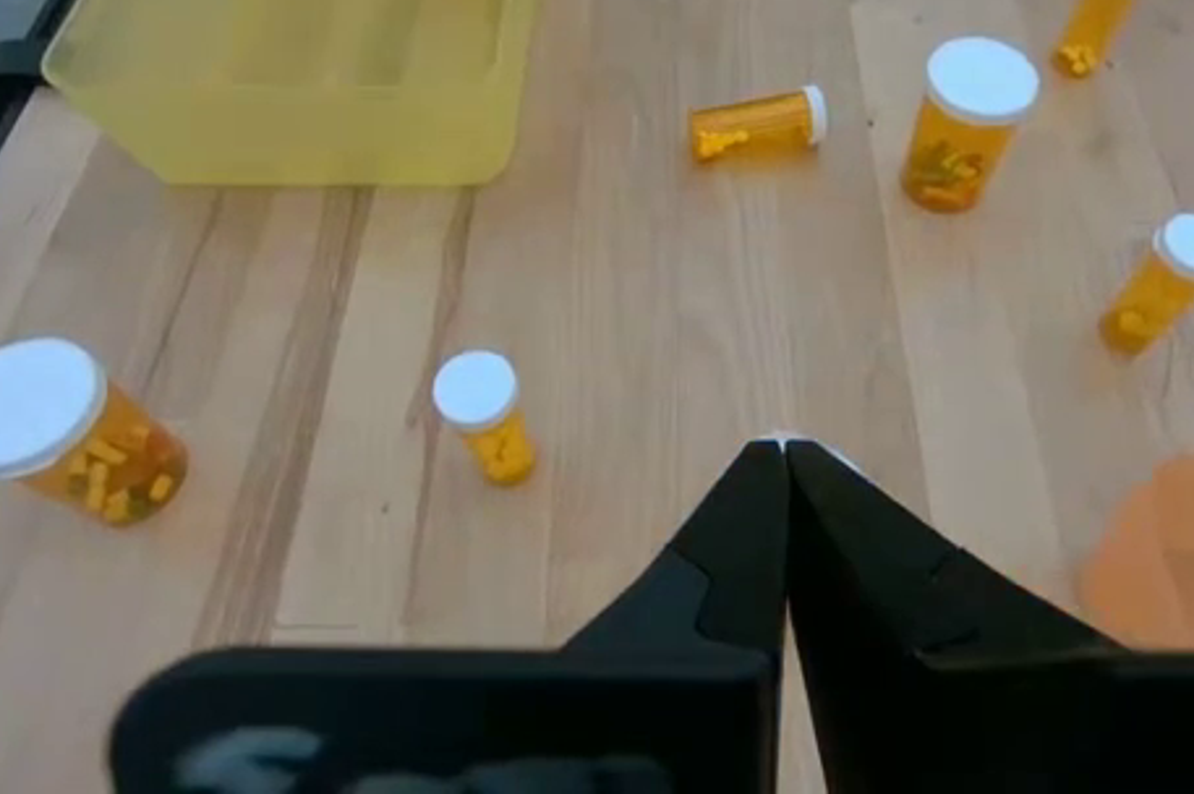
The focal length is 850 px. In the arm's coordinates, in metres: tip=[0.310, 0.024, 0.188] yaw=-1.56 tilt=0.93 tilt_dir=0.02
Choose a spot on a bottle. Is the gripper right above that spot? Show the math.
Bottle: at (45, 427)
Spot straight below the gripper: (736, 713)
Offset right in the picture ≈ -0.211 m
Offset up in the picture ≈ 0.070 m
Picture right, in the arm's axes = (cos(yaw), sin(yaw)) = (cos(-1.56), sin(-1.56)) = (0.011, -1.000)
Picture up, in the arm's axes = (-sin(yaw), cos(yaw)) = (1.000, 0.011)
Move = offset right × picture right + offset up × picture up = -0.211 × (0.011, -1.000) + 0.070 × (1.000, 0.011) = (0.068, 0.212) m
New position = tip + move = (0.310, 0.024) + (0.068, 0.212) = (0.378, 0.236) m
Length of the move = √(0.068² + 0.212²) = 0.223 m
Lined up (within 0.02 m)? 0.223 ≥ 0.02, so no
